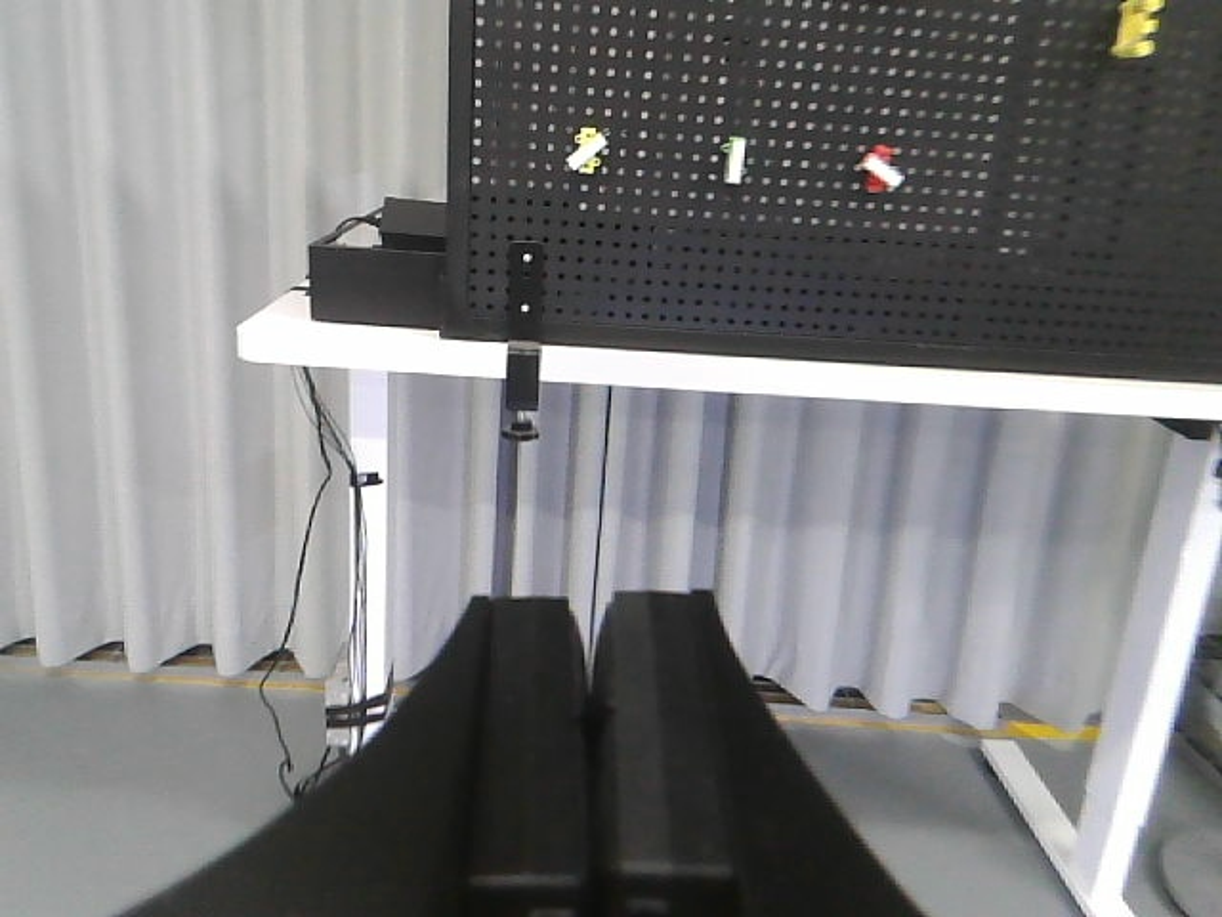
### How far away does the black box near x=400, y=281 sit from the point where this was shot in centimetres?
87.6 centimetres

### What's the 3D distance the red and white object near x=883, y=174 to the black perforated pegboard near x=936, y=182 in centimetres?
5.7 centimetres

